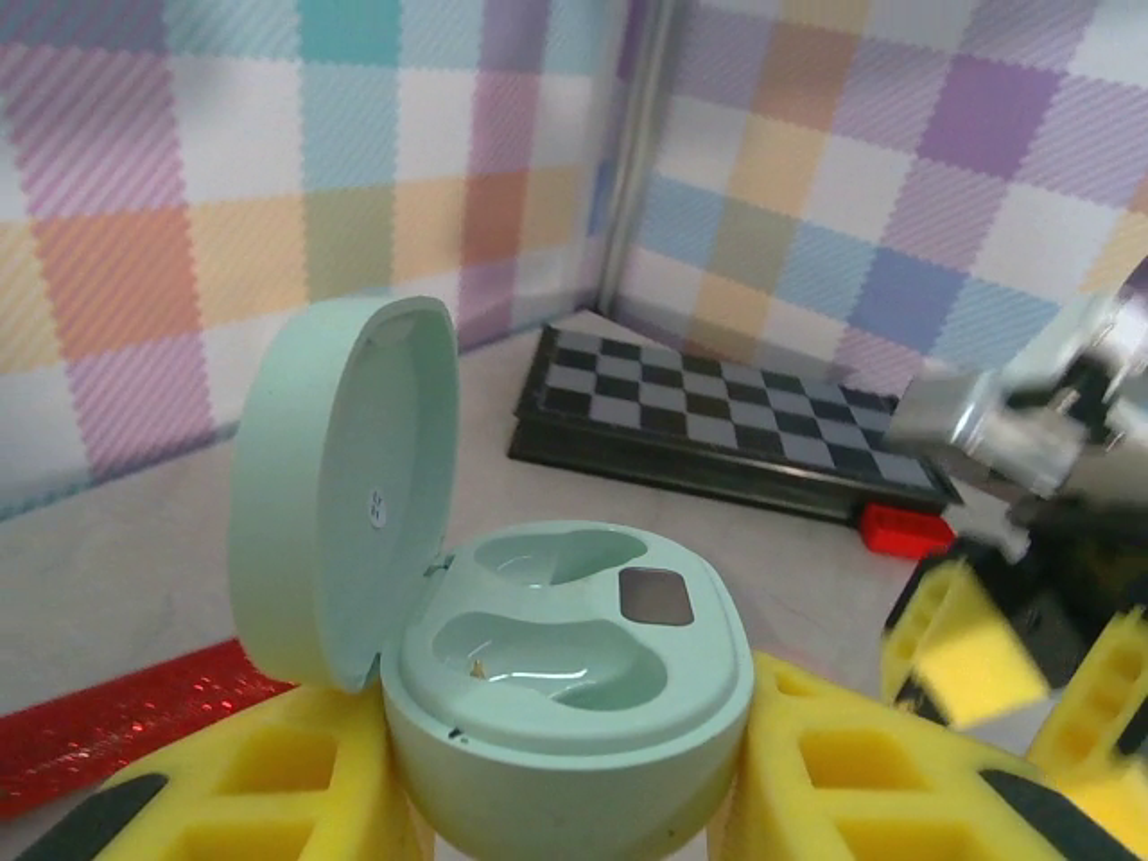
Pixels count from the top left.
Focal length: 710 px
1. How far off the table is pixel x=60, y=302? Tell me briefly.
Its height is 11.7 centimetres.
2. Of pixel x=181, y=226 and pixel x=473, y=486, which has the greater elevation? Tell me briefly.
It's pixel x=181, y=226.
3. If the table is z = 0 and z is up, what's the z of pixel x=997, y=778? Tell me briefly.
It's 26.9 centimetres up.
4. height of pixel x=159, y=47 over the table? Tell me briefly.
Its height is 25.7 centimetres.
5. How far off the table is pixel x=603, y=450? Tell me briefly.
Its height is 2.3 centimetres.
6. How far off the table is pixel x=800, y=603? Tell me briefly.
Its height is 0.0 centimetres.
